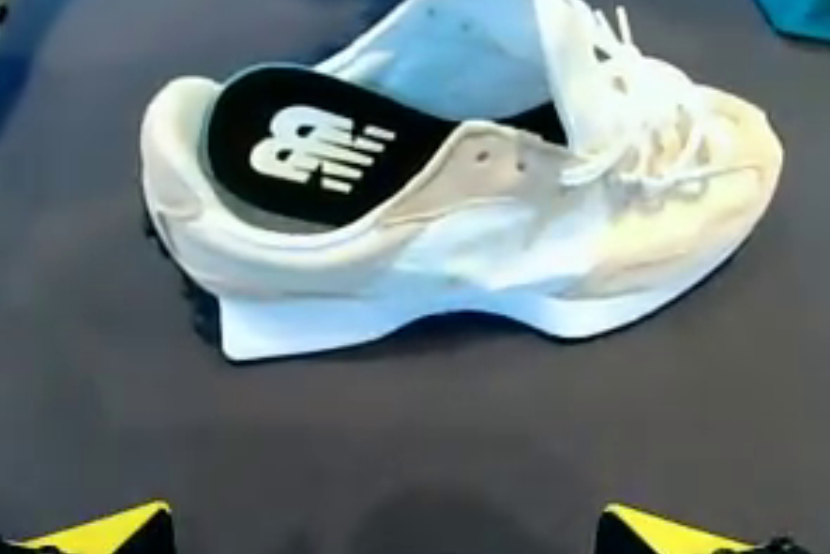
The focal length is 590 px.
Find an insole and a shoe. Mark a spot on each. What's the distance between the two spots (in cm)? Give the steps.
Insole: pixel (308, 144), depth ≈ 22.1 cm
Shoe: pixel (496, 158), depth ≈ 17.8 cm
Difference in the image plane ≈ 6.6 cm
Depth difference = 22.1 - 17.8 = 4.3 cm
Straight-line distance = sqrt(difference in the image plane^2 + depth difference^2) = sqrt(6.6^2 + 4.3^2) = 7.9 cm
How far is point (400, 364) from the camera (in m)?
0.262
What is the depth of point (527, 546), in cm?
22.5
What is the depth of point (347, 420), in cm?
25.4
